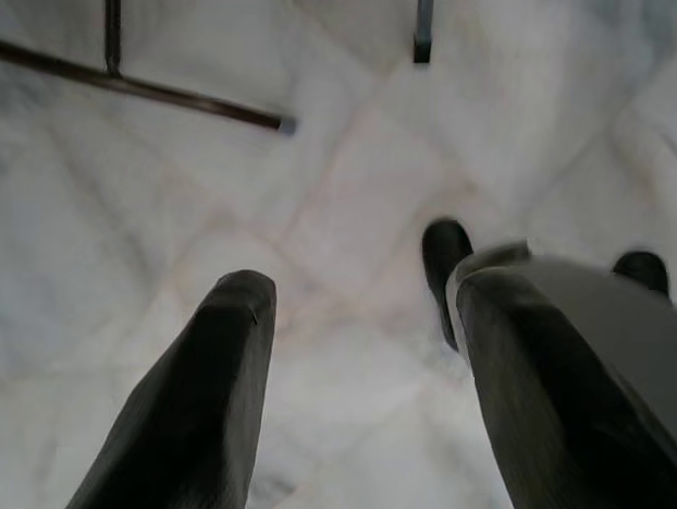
Could you estimate how far pixel (125,363) is from the camera?
[A] 61.7 inches
[B] 133.8 inches
[C] 13.1 inches
[D] 28.5 inches

[D]

Estimate the distance between the camera and pixel (154,180).
[A] 18.2 inches
[B] 26.2 inches

[B]

In this picture, how far from the camera is pixel (357,432)?
[A] 26.3 inches
[B] 51.0 inches

[A]

Could you check if pixel (27,411) is closer to the camera than 10 inches?
[A] Yes
[B] No

[B]

distance camera pixel (310,160)
[A] 209.1 inches
[B] 25.1 inches
[C] 50.8 inches
[D] 103.1 inches

[B]

